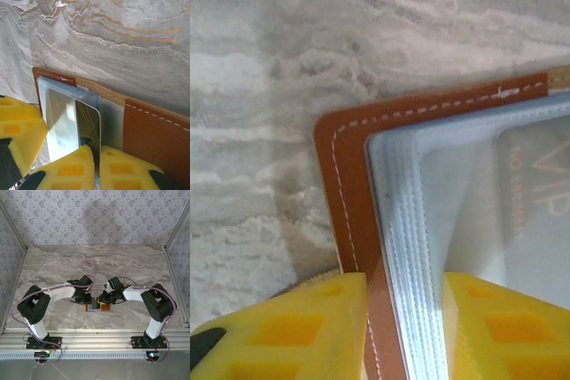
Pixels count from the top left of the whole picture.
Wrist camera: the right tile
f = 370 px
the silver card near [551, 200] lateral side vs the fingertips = right
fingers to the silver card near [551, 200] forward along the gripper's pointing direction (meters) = 0.009
